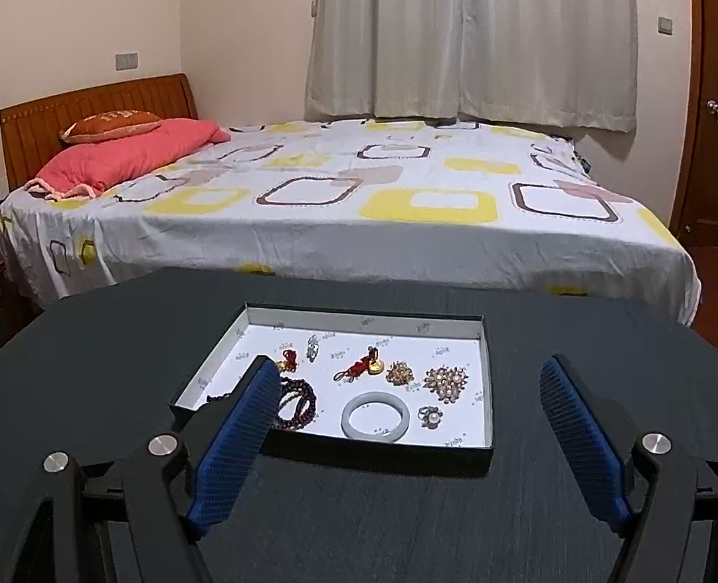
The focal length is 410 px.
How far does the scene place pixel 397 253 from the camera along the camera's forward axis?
0.702 m

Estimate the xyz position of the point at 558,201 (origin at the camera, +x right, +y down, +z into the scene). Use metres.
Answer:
(0.412, -0.184, 0.765)

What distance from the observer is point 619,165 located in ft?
5.664

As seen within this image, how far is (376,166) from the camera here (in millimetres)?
1085

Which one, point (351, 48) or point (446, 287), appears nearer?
point (446, 287)

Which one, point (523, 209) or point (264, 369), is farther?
point (523, 209)

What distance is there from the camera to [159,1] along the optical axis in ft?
5.672

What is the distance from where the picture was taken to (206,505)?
0.072m

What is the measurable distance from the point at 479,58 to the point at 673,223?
1.414m

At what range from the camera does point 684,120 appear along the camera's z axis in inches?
58.81

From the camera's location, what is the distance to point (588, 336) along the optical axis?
0.503 meters

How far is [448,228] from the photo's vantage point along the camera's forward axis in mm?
669

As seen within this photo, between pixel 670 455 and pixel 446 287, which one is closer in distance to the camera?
pixel 670 455

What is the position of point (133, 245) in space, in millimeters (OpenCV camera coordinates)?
(-545, -97, 871)

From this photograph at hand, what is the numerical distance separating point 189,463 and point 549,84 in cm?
202.5

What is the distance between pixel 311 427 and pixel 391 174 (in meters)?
0.736

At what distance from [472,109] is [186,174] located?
133.7 centimetres
